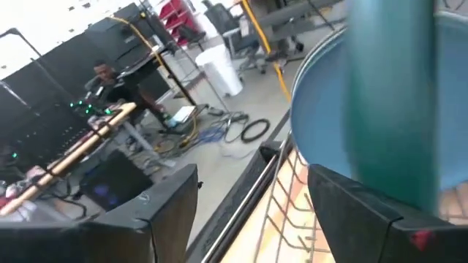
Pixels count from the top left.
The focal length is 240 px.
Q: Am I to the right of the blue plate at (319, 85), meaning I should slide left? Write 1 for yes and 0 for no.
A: 0
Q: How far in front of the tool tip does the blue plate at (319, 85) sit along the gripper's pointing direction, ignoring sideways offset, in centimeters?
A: About 26.2 cm, forward only.
